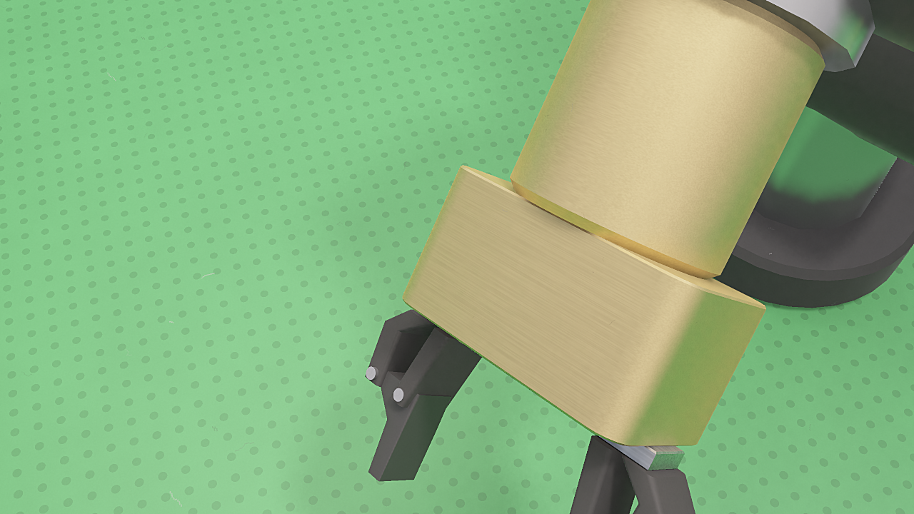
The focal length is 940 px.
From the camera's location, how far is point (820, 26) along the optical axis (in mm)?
241

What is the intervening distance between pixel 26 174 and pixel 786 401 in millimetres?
454

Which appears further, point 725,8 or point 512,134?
point 512,134

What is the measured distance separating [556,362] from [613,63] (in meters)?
0.083

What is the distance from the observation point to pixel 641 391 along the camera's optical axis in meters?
0.246

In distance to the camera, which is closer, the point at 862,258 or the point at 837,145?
the point at 837,145

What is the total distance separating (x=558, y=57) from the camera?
630 millimetres

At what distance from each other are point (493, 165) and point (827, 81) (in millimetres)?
216

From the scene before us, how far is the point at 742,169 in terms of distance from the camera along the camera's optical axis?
256 mm

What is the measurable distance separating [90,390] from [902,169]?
45.9 centimetres

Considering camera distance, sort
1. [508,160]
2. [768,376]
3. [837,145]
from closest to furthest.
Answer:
[837,145] < [768,376] < [508,160]

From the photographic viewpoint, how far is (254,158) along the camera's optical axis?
57.5cm

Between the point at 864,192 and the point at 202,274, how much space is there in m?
0.359

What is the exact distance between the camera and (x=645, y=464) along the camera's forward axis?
0.259 meters

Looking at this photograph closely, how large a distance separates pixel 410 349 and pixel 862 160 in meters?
0.265

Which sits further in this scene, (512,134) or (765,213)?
(512,134)

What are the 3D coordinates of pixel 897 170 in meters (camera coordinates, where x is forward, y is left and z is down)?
(0.532, -0.250, -0.049)

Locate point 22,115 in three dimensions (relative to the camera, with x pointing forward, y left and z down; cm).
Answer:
(59.2, 27.4, -8.9)

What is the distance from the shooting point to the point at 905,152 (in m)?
0.419

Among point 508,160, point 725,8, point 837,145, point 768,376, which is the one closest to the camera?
point 725,8

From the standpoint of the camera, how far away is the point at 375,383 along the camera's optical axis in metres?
0.323

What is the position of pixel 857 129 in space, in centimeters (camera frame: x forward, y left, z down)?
(43.0, -18.3, -5.8)

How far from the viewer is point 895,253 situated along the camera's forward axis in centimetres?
50.0
